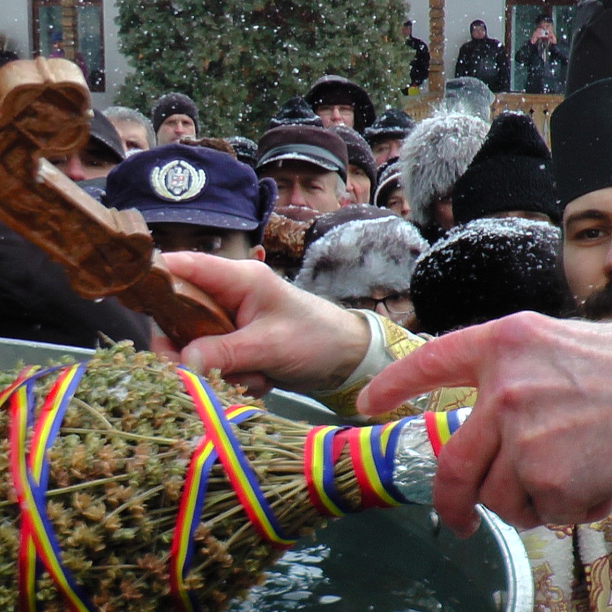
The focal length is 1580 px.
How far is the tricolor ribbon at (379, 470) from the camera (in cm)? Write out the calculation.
Edge pixels: (376, 425), (376, 507)
True span ≈ 4.3 cm
Span in pixels = 507 - 425 = 82 px
Depth = focal length · true span / span in pixels = 1580 · 4.3 / 82 = 82.9 cm
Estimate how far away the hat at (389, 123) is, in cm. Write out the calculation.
Edge pixels: (365, 127), (413, 127)
True span ≈ 19.1 cm
Span in pixels = 413 - 365 = 48 px
Depth = focal length · true span / span in pixels = 1580 · 19.1 / 48 = 628.7 cm
